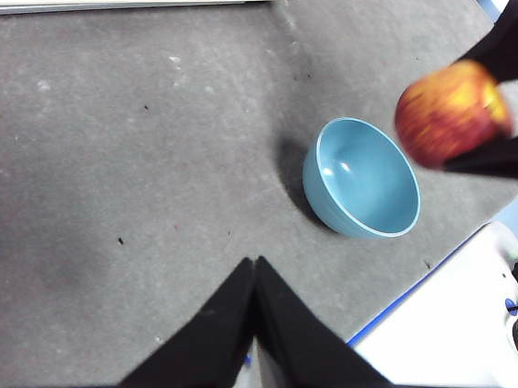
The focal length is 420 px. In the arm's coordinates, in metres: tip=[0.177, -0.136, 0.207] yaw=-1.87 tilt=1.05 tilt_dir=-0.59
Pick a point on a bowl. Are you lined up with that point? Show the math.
Bowl: at (361, 177)
Going straight down, the gripper lands at: (121, 376)
Error right in the image: about 0.214 m
Error up in the image: about 0.203 m
Image right, in the arm's axes = (cos(yaw), sin(yaw)) = (cos(-1.87), sin(-1.87)) = (-0.295, -0.956)
Image up, in the arm's axes = (-sin(yaw), cos(yaw)) = (0.956, -0.295)
Move = error right * image right + error up * image up = 0.214 * (-0.295, -0.956) + 0.203 * (0.956, -0.295) = (0.131, -0.264) m
New position = tip + move = (0.177, -0.136) + (0.131, -0.264) = (0.308, -0.400) m
Length of the move = sqrt(0.131^2 + (-0.264)^2) = 0.295 m
Lined up (within 0.02 m)? 0.295 >= 0.02, so no
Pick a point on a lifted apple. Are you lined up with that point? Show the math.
Lifted apple: at (452, 112)
Going straight down, the gripper lands at: (121, 376)
Error right in the image: about 0.117 m
Error up in the image: about 0.108 m
Image right, in the arm's axes = (cos(yaw), sin(yaw)) = (cos(-1.87), sin(-1.87)) = (-0.295, -0.956)
Image up, in the arm's axes = (-sin(yaw), cos(yaw)) = (0.956, -0.295)
Move = error right * image right + error up * image up = 0.117 * (-0.295, -0.956) + 0.108 * (0.956, -0.295) = (0.069, -0.144) m
New position = tip + move = (0.177, -0.136) + (0.069, -0.144) = (0.246, -0.280) m
Length of the move = sqrt(0.069^2 + (-0.144)^2) = 0.160 m
Lined up (within 0.02 m)? 0.160 >= 0.02, so no
